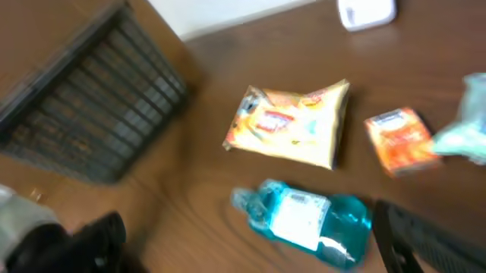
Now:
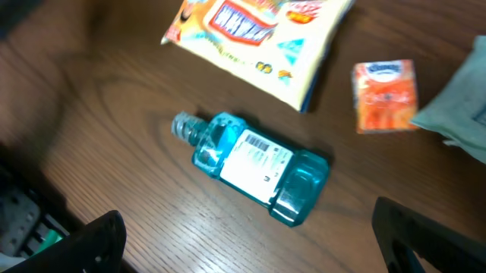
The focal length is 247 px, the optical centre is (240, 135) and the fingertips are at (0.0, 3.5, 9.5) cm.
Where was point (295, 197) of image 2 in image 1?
[340, 240]
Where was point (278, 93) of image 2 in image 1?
[311, 160]
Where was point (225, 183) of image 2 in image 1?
[280, 240]
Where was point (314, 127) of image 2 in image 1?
[349, 181]
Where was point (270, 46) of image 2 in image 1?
[297, 128]
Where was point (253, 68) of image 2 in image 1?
[288, 146]
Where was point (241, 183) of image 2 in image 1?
[290, 234]
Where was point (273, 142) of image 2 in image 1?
[313, 196]
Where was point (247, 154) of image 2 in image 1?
[292, 208]
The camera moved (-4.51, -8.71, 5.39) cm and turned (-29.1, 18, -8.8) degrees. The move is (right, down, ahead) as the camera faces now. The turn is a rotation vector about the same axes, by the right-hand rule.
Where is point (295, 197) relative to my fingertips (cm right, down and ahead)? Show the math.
Same point in image 1: (340, 240)
Lens distortion: small
With the camera's turn undone = (340, 240) rotated by (29.1, -18, 8.8) degrees = (246, 112)
Shift in y = 112 - 197 = -85 px
Pixels from centre = 112 - 135 = -23 px
Depth = (focal length * move down - pixels from centre * move ahead) / shift = (247 * (-8.71) - (-23) * 5.39) / (-85) = (-2151.37 - (-123.97)) / (-85) = -2027.4 / (-85) = 23.9 cm
Right of the camera = (x - centre x) * depth / focal length = (295 - 240) * 23.9 / 247 = 5.3 cm
Down from the camera = (y - centre y) * depth / focal length = (197 - 135) * 23.9 / 247 = 6.0 cm
From the fingertips = (right, down, depth) - fingertips = (5.3, 6.0, 23.9) - (0.0, 3.5, 9.5) = (5.3, 2.5, 14.4) cm
Between the fingers? no
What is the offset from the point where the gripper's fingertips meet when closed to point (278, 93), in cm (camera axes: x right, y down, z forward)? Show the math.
Same point in image 1: (311, 160)
Lens distortion: small
With the camera's turn undone = (311, 160) rotated by (29.1, -18, 8.8) degrees = (238, 35)
Shift in y = 35 - 93 = -58 px
Pixels from centre = 35 - 135 = -100 px
Depth = (focal length * move down - pixels from centre * move ahead) / shift = (247 * (-8.71) - (-100) * 5.39) / (-58) = (-2151.37 - (-539)) / (-58) = -1612.37 / (-58) = 27.8 cm
Right of the camera = (x - centre x) * depth / focal length = (278 - 240) * 27.8 / 247 = 4.3 cm
Down from the camera = (y - centre y) * depth / focal length = (93 - 135) * 27.8 / 247 = -4.7 cm
From the fingertips = (right, down, depth) - fingertips = (4.3, -4.7, 27.8) - (0.0, 3.5, 9.5) = (4.3, -8.2, 18.3) cm
Between the fingers? no
